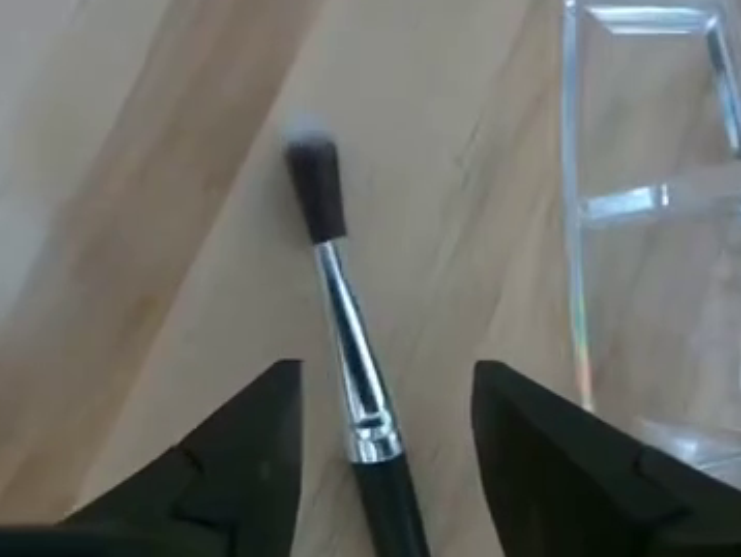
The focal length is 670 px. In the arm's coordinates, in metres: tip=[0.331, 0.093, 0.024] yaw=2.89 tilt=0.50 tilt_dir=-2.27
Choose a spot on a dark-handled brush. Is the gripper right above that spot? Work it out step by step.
Dark-handled brush: pixel (348, 346)
Where the gripper would land: (342, 383)
Offset right in the image ~ 0.001 m
Offset up in the image ~ 0.008 m
Image right, in the arm's axes = (cos(yaw), sin(yaw)) = (cos(2.89), sin(2.89)) = (-0.969, 0.249)
Image up, in the arm's axes = (-sin(yaw), cos(yaw)) = (-0.249, -0.969)
Move = offset right * image right + offset up * image up = 0.001 * (-0.969, 0.249) + 0.008 * (-0.249, -0.969) = (-0.003, -0.008) m
Target = tip + move = (0.331, 0.093) + (-0.003, -0.008) = (0.328, 0.085) m
Length of the move = sqrt((-0.003)**2 + (-0.008)**2) = 0.009 m
Lined up (within 0.02 m)? 0.009 < 0.02, so yes
